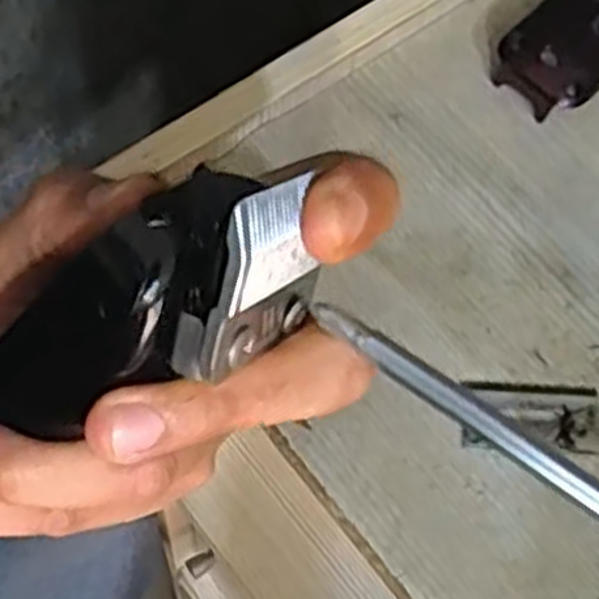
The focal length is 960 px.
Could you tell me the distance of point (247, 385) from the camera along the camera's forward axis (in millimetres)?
199

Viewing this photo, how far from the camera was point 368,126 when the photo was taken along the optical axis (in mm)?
330

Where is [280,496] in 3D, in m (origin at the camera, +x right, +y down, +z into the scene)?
(-0.011, 0.114, 0.543)

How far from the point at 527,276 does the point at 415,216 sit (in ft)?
0.131

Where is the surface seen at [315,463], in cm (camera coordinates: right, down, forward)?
(0.5, 4.8, 27.8)

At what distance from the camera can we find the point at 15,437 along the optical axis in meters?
0.205

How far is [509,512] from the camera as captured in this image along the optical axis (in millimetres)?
275

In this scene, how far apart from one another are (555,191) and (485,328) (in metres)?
0.057

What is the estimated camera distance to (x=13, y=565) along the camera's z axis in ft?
1.898

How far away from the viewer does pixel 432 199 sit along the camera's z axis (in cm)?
32.0

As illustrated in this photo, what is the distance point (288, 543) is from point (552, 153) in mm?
289

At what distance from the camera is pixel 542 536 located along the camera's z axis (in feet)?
0.893

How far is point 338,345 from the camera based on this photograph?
0.208 meters

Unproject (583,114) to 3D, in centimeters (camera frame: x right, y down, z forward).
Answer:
(9.4, -6.0, 33.8)

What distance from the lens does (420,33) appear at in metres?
0.348
